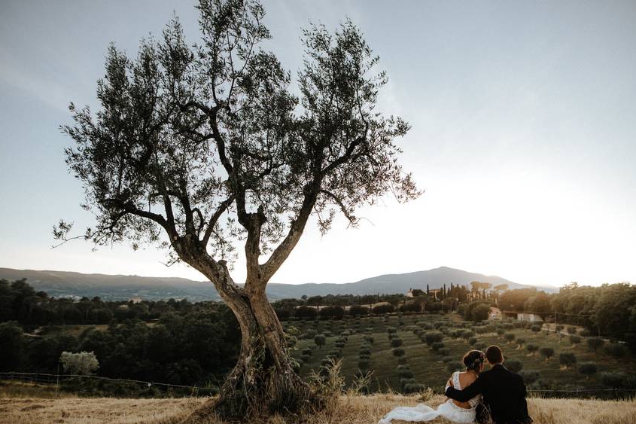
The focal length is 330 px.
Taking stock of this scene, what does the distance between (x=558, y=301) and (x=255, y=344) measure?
237ft

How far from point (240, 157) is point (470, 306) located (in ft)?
270

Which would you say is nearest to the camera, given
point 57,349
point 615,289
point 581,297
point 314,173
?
point 314,173

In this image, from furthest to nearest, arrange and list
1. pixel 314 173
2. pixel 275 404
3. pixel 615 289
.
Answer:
pixel 615 289
pixel 314 173
pixel 275 404

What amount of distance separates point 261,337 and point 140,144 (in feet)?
19.9

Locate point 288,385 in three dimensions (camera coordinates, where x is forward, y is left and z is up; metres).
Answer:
(8.23, 0.73, -4.36)

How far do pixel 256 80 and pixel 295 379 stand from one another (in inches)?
330

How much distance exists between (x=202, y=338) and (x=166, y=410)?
59.6 m

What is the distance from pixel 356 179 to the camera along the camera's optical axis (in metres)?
10.2

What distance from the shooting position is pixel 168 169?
28.4 ft

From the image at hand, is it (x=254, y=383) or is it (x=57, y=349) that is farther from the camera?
(x=57, y=349)

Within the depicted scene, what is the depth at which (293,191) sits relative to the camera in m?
9.73

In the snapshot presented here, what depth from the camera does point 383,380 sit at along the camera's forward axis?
127ft

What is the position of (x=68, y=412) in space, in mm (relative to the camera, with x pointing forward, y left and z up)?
(10851, 8018, -6452)

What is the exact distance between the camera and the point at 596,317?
43.0 metres

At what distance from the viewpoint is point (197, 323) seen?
64.8 metres

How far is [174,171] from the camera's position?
8699mm

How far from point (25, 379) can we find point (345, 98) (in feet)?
149

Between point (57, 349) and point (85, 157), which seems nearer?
point (85, 157)

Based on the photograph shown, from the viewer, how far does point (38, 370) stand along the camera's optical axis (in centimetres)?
6104

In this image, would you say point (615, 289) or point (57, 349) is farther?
point (57, 349)

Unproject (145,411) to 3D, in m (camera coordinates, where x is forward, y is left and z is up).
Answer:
(10.49, 5.41, -6.27)

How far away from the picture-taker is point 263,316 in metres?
8.85
